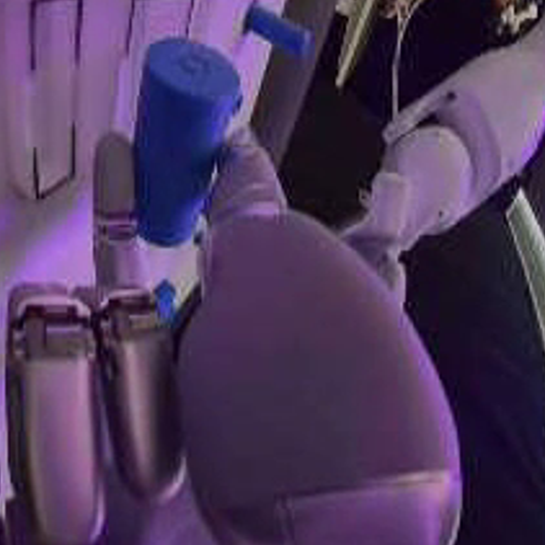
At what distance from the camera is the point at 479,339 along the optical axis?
5.141 feet

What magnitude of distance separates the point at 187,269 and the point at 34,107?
0.29 m

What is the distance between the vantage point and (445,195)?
333mm

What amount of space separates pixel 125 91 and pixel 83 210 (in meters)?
0.06

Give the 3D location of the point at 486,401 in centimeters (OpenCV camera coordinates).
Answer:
(93.9, 43.7, 136.3)

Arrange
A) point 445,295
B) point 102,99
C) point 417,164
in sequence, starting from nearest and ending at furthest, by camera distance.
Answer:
point 102,99 < point 417,164 < point 445,295

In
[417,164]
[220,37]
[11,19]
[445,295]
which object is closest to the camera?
[11,19]

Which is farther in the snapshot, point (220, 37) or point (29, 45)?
point (220, 37)

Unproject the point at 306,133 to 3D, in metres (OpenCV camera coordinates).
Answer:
(0.193, -0.584, 1.801)

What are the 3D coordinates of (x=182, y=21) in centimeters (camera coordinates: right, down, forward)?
(-3.3, -8.1, 12.2)

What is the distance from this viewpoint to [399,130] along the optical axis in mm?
356

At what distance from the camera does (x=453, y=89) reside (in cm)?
34.2

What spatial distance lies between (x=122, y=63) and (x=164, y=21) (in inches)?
0.84

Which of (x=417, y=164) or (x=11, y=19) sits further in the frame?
(x=417, y=164)

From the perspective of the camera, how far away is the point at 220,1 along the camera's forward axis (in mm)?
171

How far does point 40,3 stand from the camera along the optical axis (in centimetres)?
6.5

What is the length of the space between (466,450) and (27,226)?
4.771 ft

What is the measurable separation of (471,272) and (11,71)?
2.17 metres

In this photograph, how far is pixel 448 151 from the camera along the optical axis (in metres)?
0.33

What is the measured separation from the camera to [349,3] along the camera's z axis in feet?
4.26

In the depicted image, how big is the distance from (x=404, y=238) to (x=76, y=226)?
0.32 m

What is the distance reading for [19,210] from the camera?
10.5 centimetres
